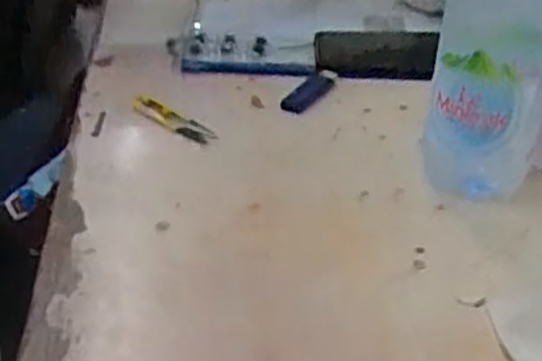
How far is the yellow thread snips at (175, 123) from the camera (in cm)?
72.2
